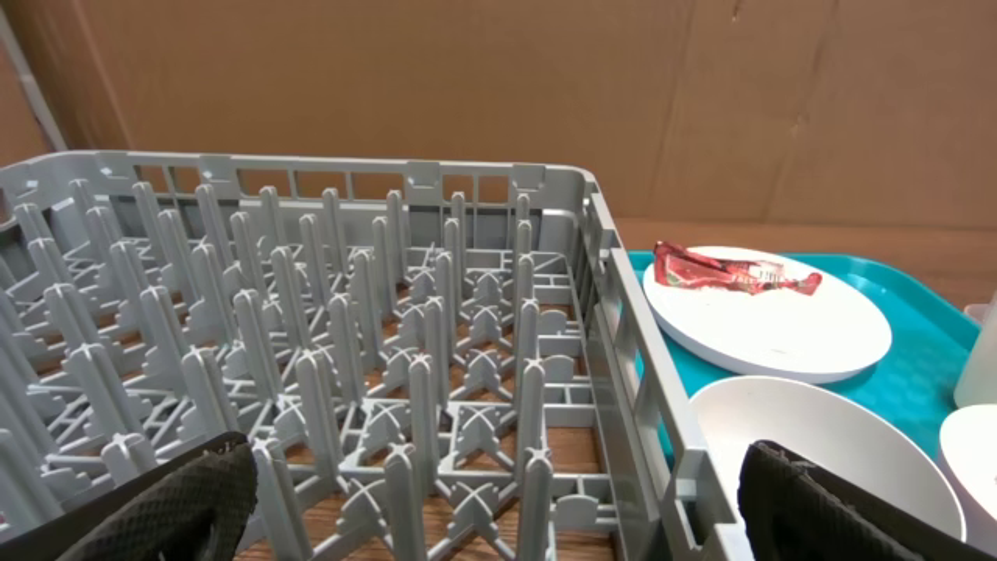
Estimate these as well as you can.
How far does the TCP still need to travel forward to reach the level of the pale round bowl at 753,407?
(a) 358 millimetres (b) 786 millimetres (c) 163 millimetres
(c) 163 millimetres
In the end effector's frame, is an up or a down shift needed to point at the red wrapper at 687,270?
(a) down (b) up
(a) down
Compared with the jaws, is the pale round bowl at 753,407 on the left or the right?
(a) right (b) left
(a) right
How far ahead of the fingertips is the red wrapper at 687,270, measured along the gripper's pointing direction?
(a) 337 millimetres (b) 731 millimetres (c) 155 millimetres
(a) 337 millimetres
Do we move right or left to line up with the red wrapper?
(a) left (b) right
(b) right
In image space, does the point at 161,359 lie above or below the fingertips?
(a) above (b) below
(a) above
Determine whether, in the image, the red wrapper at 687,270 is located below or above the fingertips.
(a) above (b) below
(a) above
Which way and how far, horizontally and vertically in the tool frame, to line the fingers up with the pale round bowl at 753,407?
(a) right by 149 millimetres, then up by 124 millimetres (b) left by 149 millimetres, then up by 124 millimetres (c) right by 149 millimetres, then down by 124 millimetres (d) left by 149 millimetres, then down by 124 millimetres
(c) right by 149 millimetres, then down by 124 millimetres
